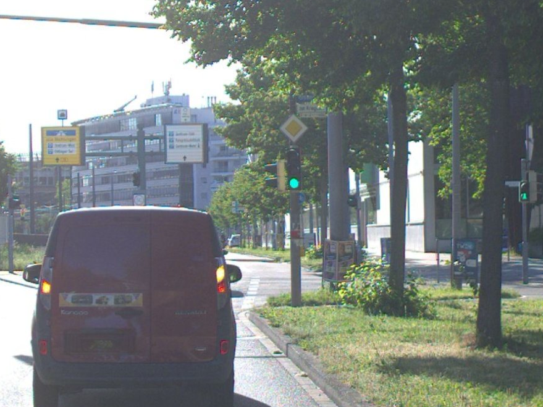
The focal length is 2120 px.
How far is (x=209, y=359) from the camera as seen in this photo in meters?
17.3

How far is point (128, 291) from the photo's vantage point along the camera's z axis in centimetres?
1727

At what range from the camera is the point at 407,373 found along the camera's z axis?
69.8 ft

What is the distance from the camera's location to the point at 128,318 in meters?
17.3

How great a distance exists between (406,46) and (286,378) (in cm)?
917

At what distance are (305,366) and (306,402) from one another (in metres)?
5.78

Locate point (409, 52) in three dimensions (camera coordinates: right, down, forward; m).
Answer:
(2.08, -2.27, 32.00)

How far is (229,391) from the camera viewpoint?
1734 centimetres

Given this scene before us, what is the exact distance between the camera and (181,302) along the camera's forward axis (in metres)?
17.4

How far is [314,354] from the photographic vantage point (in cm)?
2607

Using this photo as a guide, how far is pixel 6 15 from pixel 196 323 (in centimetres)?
2385

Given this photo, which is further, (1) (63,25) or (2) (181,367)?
(1) (63,25)

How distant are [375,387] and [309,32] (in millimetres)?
12992

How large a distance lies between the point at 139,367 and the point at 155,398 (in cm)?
35

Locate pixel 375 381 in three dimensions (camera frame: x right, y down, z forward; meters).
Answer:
(1.02, 1.73, 20.66)

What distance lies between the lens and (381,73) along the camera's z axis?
107ft

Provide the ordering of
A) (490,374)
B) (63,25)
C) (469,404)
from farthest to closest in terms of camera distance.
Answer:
1. (63,25)
2. (490,374)
3. (469,404)

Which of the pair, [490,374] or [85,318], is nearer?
[85,318]

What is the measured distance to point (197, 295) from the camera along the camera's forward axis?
683 inches

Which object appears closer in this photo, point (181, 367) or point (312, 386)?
point (181, 367)

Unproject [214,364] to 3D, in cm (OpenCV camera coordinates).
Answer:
(-47, 131, 1737)

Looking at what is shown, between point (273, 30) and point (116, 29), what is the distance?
360 inches

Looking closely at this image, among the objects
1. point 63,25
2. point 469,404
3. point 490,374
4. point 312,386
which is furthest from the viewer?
point 63,25
